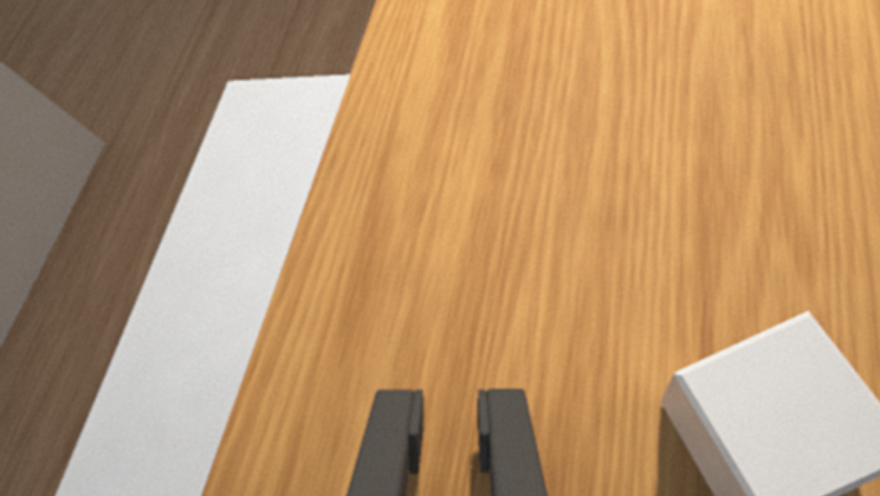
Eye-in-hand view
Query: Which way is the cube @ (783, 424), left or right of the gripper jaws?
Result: right
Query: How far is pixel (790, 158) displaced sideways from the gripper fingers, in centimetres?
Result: right 10.8 cm
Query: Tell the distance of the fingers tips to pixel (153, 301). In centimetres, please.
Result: approx. 12.6 cm
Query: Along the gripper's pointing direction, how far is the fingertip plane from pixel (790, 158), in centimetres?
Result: approx. 4.1 cm
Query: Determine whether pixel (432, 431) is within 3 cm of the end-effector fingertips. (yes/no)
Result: yes
